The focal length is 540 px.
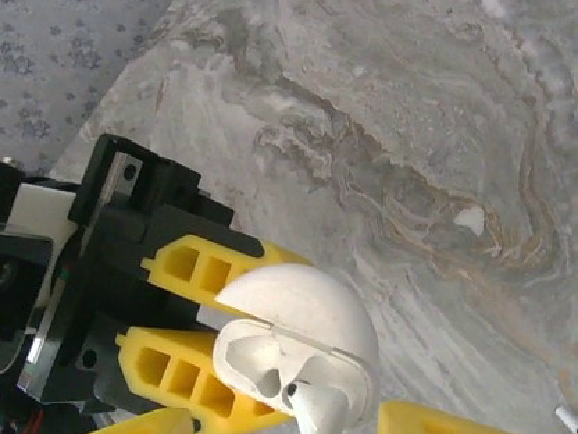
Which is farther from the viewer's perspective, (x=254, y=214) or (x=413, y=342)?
(x=254, y=214)

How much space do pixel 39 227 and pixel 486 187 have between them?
27.7 cm

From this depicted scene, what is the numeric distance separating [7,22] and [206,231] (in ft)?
2.04

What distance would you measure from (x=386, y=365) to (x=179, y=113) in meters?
0.37

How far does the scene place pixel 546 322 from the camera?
0.994ft

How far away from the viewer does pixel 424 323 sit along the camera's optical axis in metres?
0.34

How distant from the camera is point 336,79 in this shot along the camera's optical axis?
18.80 inches

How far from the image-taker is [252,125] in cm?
51.6

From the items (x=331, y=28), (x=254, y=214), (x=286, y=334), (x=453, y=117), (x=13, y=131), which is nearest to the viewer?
(x=286, y=334)

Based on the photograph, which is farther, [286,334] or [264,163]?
[264,163]

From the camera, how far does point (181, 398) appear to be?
0.548ft

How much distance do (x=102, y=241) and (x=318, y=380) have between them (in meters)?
0.09

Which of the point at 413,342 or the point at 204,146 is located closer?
the point at 413,342

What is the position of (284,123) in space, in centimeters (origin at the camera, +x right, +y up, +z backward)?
(-0.5, 8.4, -49.2)

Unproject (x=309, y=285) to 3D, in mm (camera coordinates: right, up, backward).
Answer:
(5, -17, -137)

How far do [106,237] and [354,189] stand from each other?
262mm

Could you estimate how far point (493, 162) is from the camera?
0.36 m

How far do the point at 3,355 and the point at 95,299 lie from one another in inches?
1.41

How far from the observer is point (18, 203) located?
0.571 ft

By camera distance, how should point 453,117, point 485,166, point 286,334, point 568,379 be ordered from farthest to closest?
point 453,117
point 485,166
point 568,379
point 286,334

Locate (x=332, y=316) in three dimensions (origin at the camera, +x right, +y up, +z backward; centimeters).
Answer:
(1.1, -2.4, -13.4)

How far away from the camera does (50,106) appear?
2.378 ft

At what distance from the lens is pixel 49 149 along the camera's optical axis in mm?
747
